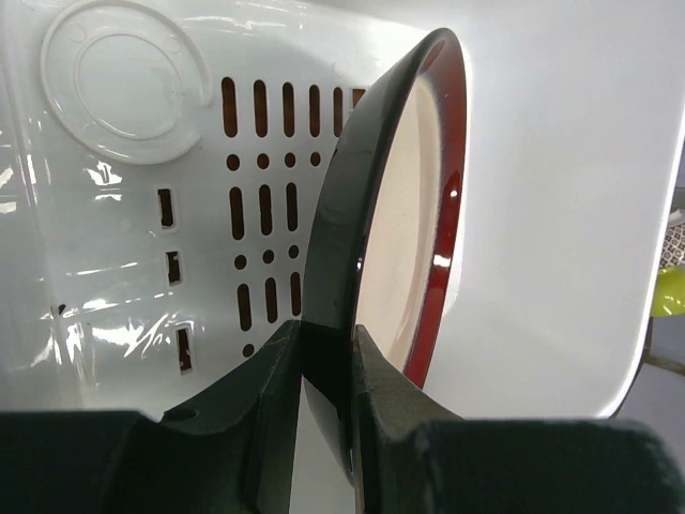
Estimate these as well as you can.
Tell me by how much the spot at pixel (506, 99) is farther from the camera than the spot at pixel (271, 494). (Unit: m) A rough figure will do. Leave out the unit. 0.24
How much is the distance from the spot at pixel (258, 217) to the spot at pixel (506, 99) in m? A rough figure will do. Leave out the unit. 0.22
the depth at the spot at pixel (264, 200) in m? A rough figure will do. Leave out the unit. 0.25
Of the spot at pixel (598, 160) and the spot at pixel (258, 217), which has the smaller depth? spot at pixel (258, 217)
